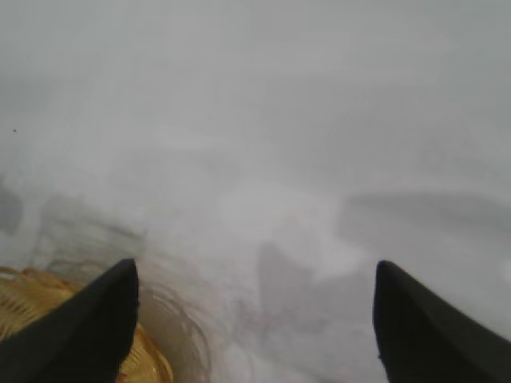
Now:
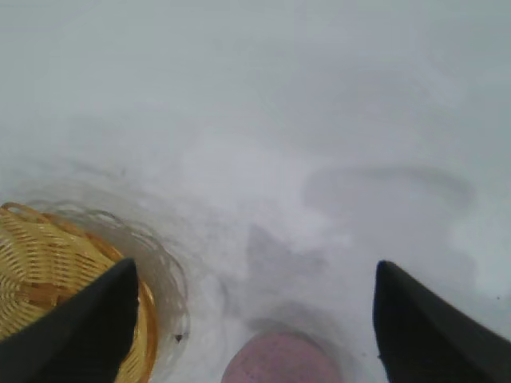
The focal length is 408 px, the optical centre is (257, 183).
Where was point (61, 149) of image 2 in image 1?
[86, 207]
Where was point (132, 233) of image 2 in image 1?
[153, 296]
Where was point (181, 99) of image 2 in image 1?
[205, 154]
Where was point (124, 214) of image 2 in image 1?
[146, 275]
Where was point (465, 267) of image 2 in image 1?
out of view
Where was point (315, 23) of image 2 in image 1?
[342, 73]
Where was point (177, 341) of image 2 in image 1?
out of view
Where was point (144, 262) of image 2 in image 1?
[165, 329]
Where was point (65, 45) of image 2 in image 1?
[93, 103]
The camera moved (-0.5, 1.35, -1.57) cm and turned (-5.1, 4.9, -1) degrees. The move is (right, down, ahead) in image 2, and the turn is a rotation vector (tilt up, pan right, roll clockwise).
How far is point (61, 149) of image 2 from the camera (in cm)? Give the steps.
In image 1: (86, 207)
Lens distortion: small
Corrected for the turn = (86, 207) rotated by (5.1, -4.9, 1) degrees = (43, 167)
Shift in x = 43 - 61 = -18 px
Pixels from centre = 43 - 257 = -214 px
Depth = (focal length * move right - pixels from centre * move ahead) / shift = (408 * (-0.5) - (-214) * (-1.57)) / (-18) = (-204 - 335.98) / (-18) = -539.98 / (-18) = 30.0 cm
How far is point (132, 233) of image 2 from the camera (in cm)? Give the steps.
In image 1: (153, 296)
Lens distortion: small
Corrected for the turn = (153, 296) rotated by (5.1, -4.9, 1) degrees = (116, 258)
Shift in y = 258 - 233 = 25 px
Pixels from centre = 258 - 183 = 75 px
Depth = (focal length * move down - pixels from centre * move ahead) / shift = (408 * 1.35 - 75 * (-1.57)) / 25 = (550.8 - (-117.75)) / 25 = 668.55 / 25 = 26.7 cm
